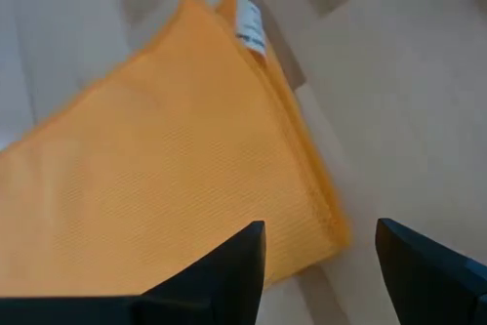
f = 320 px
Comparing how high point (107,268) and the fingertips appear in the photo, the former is lower.
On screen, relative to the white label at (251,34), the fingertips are lower.
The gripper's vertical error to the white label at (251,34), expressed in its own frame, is 7.0 cm up.
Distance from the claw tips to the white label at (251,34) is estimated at 11.0 cm.
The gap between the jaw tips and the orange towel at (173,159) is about 10.2 cm.
